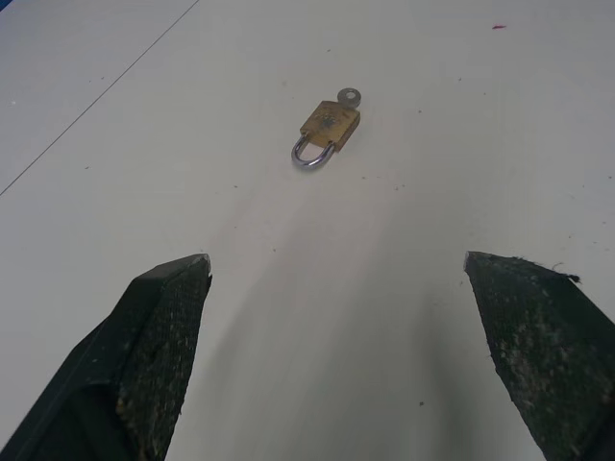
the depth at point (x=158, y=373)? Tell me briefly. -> The estimated depth of point (x=158, y=373) from the camera is 6.9 centimeters.
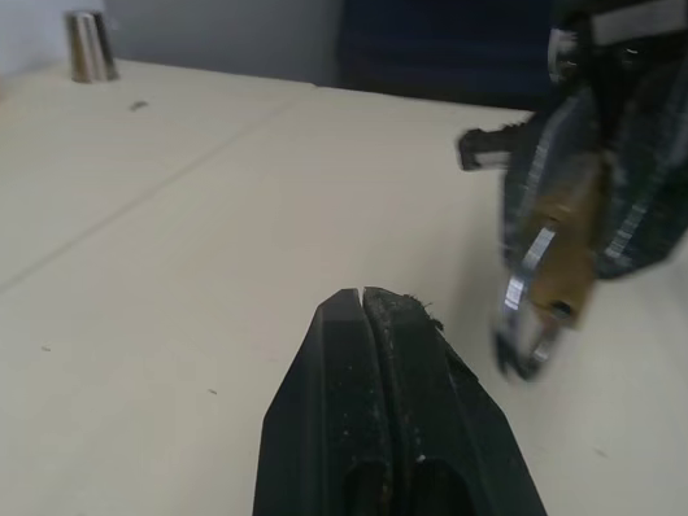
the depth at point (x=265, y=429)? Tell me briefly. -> The estimated depth of point (x=265, y=429) from the camera is 6.6 centimeters.
